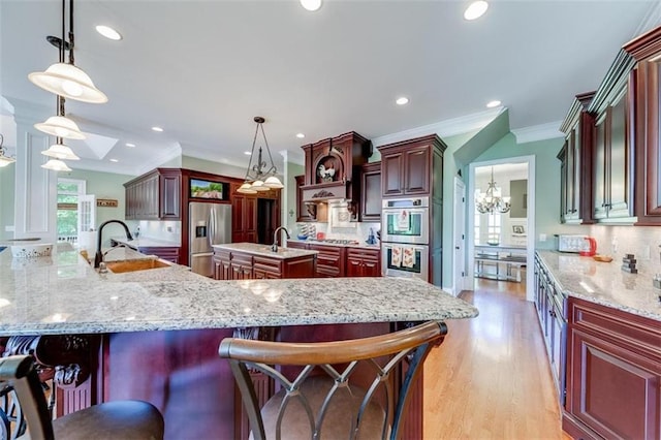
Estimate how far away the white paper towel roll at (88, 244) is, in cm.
249.0
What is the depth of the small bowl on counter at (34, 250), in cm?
217.6
